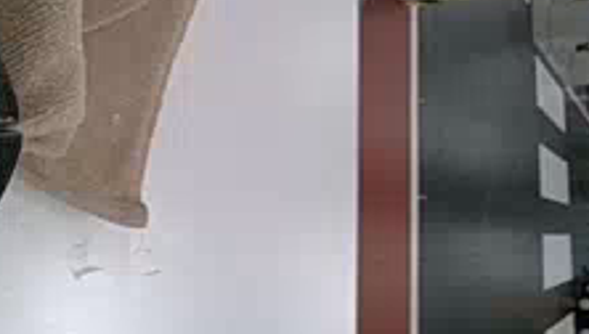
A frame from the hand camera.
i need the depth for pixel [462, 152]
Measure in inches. Depth: 155.4 in.
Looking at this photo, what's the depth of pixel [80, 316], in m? Around 0.284 m.
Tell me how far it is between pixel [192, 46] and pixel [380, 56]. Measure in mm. It's about 2471 mm.
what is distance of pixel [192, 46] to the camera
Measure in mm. It's 365 mm away.
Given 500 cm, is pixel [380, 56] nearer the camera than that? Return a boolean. true
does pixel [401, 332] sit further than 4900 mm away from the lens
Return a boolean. false
